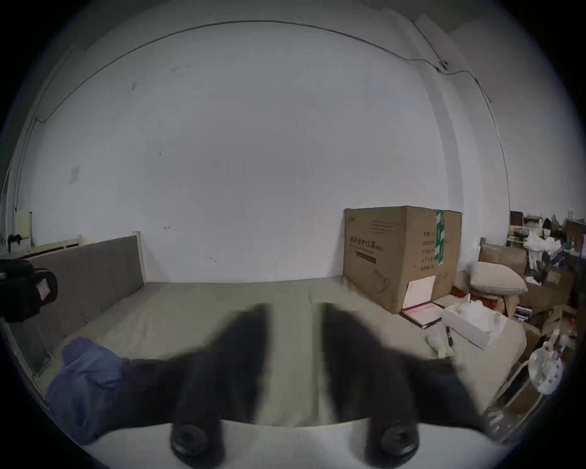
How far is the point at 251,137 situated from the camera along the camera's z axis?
102.7 centimetres

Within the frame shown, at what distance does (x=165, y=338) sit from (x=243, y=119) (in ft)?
4.284

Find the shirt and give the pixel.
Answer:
[85, 379]

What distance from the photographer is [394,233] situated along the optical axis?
696 millimetres

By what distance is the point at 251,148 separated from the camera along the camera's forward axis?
40.79 inches

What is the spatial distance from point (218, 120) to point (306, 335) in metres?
1.357

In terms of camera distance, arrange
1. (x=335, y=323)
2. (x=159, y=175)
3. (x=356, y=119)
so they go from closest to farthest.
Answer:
(x=335, y=323) < (x=159, y=175) < (x=356, y=119)

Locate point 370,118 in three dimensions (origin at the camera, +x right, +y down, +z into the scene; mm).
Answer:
(625, -945, 1113)

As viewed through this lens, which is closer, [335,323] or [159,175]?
[335,323]

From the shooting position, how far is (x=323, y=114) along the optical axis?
3.513 ft

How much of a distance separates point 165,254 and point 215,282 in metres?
0.417

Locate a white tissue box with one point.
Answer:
[469, 321]

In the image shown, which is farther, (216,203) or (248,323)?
(216,203)

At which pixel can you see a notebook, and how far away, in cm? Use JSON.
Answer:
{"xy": [418, 303], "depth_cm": 67.4}

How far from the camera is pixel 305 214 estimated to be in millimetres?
1146

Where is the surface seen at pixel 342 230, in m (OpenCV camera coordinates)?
(0.351, -0.028, 1.205)

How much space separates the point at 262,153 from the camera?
1.053 meters

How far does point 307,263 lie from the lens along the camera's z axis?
118.2cm

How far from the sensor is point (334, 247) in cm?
120.8

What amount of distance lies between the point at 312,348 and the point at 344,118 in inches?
56.44
